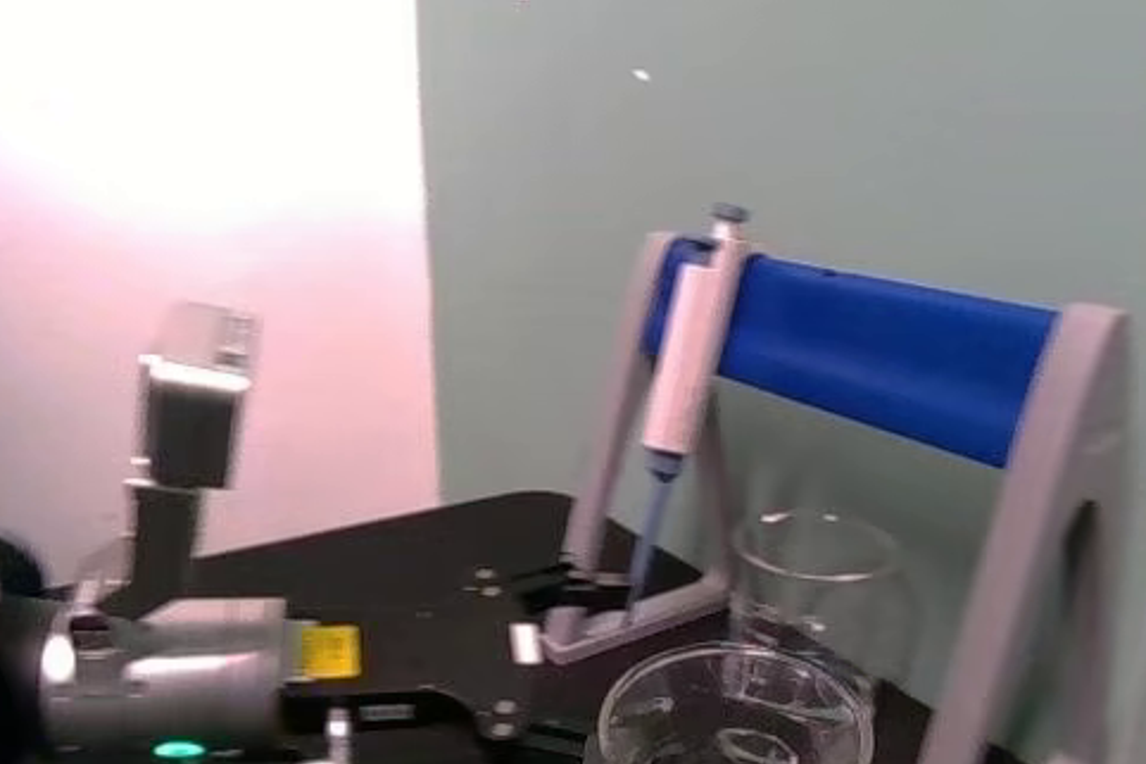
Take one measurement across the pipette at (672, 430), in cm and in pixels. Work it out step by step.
Physical size ≈ 22.1 cm
Endpoints: (629, 618), (724, 205)
Size in pixels = sqrt((724 - 629)^2 + (618 - 205)^2) = 424 px
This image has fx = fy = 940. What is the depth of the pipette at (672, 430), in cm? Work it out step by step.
Distance = focal length * physical size / size in pixels = 940 * 22.1 / 424 = 49.0 cm
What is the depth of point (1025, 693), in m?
0.528
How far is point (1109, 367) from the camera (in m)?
0.367
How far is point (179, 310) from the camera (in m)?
0.264
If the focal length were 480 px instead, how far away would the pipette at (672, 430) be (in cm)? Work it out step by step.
Distance = focal length * physical size / size in pixels = 480 * 22.1 / 424 = 25.0 cm
